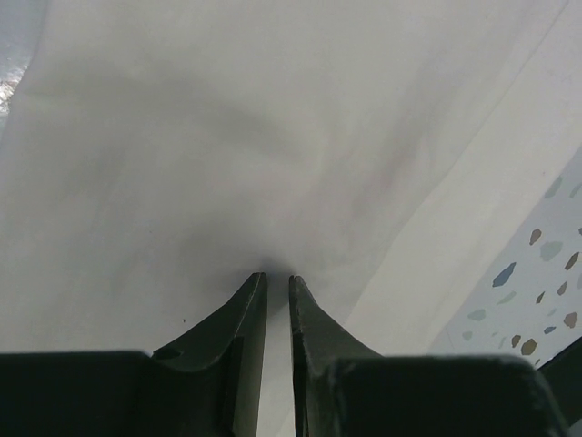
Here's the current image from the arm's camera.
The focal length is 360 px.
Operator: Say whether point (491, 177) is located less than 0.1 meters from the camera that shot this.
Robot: No
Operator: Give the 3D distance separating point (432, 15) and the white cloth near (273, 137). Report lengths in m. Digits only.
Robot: 0.080
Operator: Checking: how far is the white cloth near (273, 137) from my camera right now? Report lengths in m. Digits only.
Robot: 0.135
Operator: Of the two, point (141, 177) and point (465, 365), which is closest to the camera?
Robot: point (465, 365)
